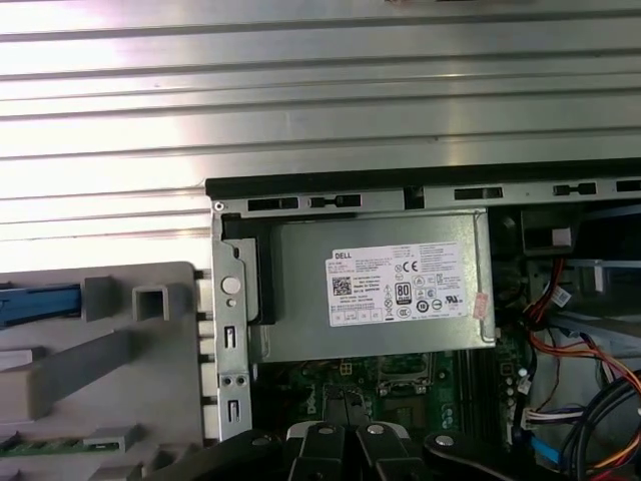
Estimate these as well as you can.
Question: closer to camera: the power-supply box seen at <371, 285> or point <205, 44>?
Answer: the power-supply box seen at <371, 285>

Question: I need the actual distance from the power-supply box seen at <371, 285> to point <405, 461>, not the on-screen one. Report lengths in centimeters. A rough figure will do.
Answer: 13 cm

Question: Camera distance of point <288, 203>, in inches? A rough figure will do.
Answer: 8 in

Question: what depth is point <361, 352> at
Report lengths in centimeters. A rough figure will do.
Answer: 22 cm

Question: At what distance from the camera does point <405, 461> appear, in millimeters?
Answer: 92 mm

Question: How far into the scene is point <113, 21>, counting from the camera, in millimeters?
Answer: 380 mm

